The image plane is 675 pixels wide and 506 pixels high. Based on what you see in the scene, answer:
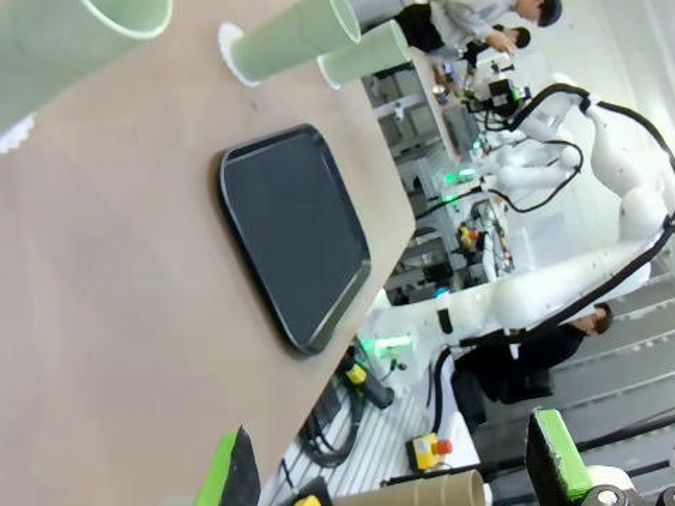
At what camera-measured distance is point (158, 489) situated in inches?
13.79

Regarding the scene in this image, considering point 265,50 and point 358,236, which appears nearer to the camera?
point 265,50

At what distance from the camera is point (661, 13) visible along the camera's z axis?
10.411 ft

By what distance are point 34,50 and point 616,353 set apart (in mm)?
4839

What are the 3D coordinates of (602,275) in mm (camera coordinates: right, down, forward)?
(574, 51, 1013)

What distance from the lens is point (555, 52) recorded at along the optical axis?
4.676 meters

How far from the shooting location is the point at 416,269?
2.891 meters

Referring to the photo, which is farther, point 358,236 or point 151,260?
point 358,236

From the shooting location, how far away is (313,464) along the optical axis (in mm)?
798

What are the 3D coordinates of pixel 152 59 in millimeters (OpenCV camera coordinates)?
(-195, -201, 490)

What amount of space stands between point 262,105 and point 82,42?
0.478 m

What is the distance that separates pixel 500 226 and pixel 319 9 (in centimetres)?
243.1

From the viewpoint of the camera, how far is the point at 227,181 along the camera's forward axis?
1.823 feet

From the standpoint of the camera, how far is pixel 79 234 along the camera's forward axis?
357 millimetres

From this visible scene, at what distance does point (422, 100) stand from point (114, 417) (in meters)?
2.225

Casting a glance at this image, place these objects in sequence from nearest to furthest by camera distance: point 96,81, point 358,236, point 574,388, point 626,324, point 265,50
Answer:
point 96,81, point 265,50, point 358,236, point 574,388, point 626,324

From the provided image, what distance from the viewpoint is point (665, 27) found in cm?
320.9

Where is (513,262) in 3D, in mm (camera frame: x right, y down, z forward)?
(916, 53, 2568)

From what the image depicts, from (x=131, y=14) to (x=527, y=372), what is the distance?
3.121 meters

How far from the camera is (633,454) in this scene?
2.947 meters

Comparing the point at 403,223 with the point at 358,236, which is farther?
the point at 403,223

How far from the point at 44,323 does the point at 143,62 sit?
0.961 ft

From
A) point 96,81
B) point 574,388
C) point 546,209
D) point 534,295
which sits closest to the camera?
point 96,81
